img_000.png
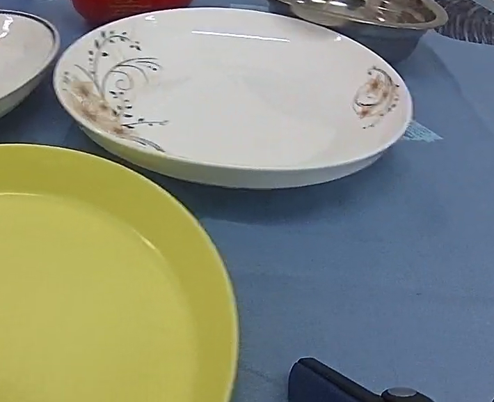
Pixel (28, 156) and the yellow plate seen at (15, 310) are 2.8 inches apart.
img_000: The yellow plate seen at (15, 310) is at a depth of 6.4 inches.
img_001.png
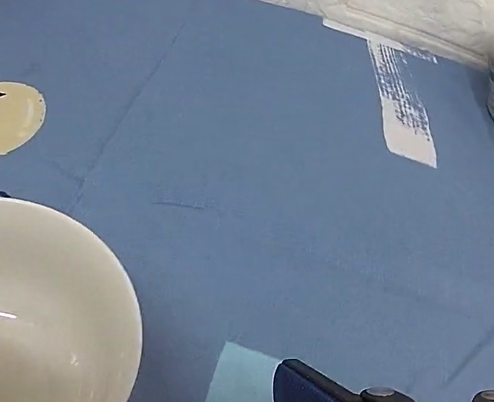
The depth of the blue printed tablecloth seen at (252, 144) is 12.1 inches.
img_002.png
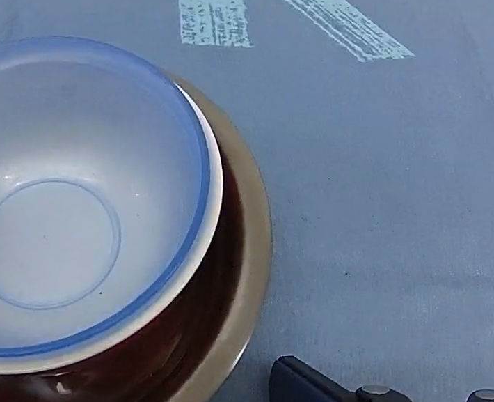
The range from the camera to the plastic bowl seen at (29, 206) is 5.2 inches.
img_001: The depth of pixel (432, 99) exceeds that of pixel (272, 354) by 7.8 inches.
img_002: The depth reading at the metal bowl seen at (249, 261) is 4.6 inches.
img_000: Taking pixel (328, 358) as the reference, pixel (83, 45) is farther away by 4.0 inches.
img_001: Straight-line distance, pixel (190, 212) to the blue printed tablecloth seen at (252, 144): 2.8 inches.
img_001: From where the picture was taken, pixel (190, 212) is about 10.1 inches away.
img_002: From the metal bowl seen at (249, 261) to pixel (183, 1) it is 7.4 inches.
